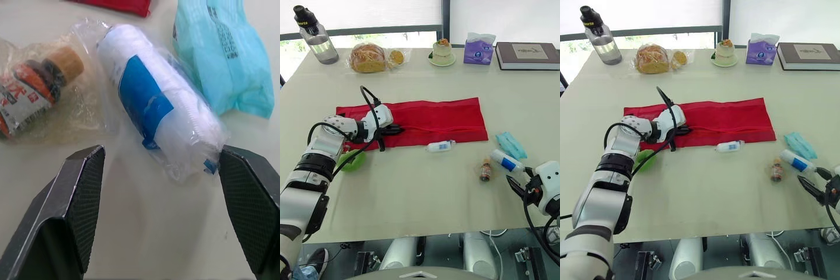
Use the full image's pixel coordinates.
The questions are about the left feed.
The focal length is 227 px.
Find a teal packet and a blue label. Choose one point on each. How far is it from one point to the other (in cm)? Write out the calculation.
Teal packet: at (221, 52), depth ≈ 12.8 cm
Blue label: at (142, 93), depth ≈ 11.1 cm
Gap across the image ≈ 5.4 cm
Depth gap = 12.8 - 11.1 = 1.7 cm
Total distance = √(gap across the image² + depth gap²) = √(5.4² + 1.7²) = 5.7 cm
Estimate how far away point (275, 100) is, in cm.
13.8
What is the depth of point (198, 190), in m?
0.110
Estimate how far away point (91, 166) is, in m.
0.084
